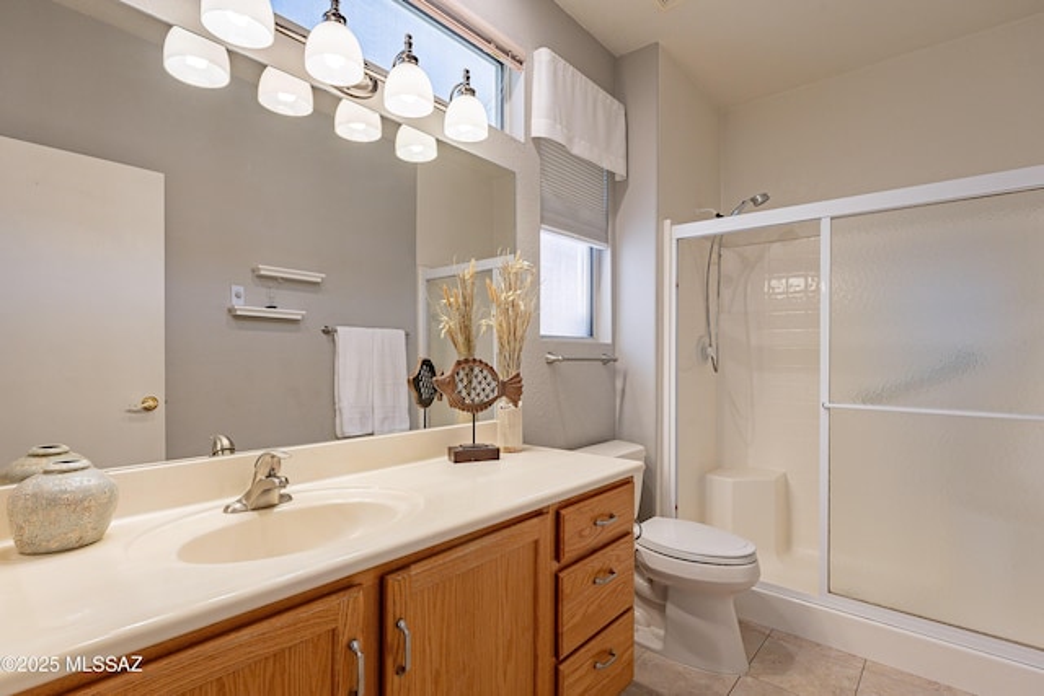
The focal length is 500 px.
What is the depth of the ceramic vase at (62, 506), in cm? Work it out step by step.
Edge pixels: (7, 505), (117, 505)
Real size ≈ 18.5 cm
Apparent size = 117 - 7 = 110 px
Depth = focal length × real size / apparent size = 500 × 18.5 / 110 = 84.1 cm
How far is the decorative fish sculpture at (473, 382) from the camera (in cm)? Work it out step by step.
Edge pixels: (436, 376), (516, 406)
Real size ≈ 28.4 cm
Apparent size = √((516 - 436)² + (406 - 376)²) = 85 px
Depth = focal length × real size / apparent size = 500 × 28.4 / 85 = 167.1 cm
